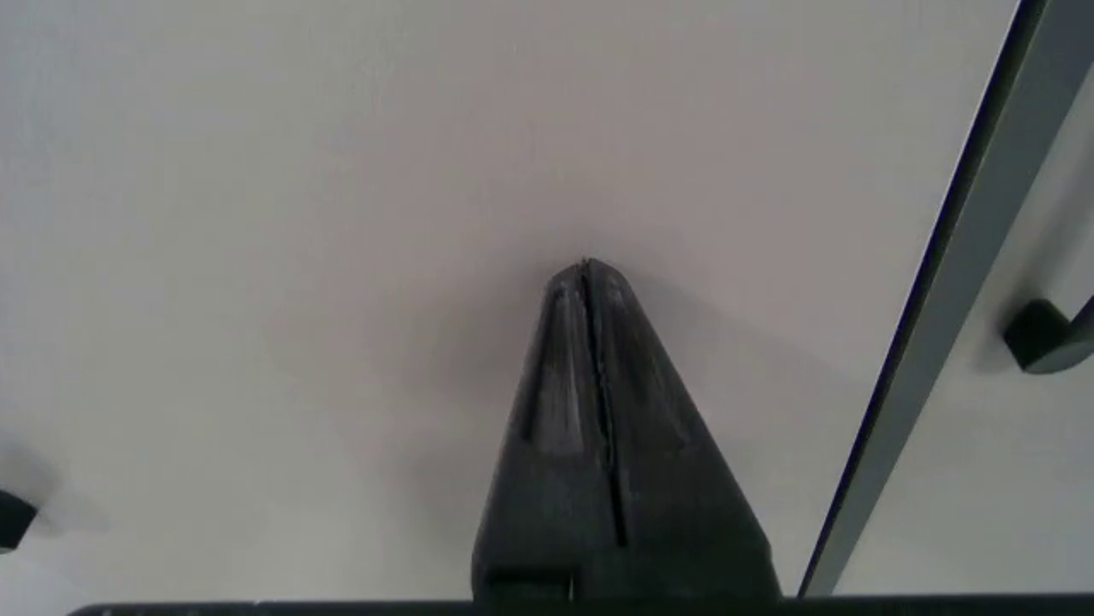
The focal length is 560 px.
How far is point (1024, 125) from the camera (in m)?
0.113
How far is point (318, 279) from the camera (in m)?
0.143
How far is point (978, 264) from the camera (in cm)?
13.2
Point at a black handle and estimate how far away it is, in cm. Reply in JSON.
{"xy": [1050, 341], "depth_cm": 13.7}
